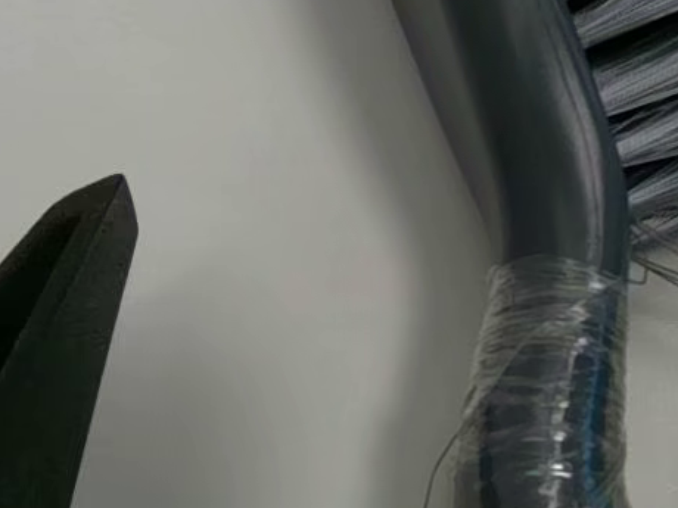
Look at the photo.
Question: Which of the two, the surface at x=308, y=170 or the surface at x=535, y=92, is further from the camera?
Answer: the surface at x=308, y=170

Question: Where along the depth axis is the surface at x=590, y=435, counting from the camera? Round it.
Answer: 10 cm

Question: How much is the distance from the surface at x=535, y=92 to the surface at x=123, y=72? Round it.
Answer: 9 cm

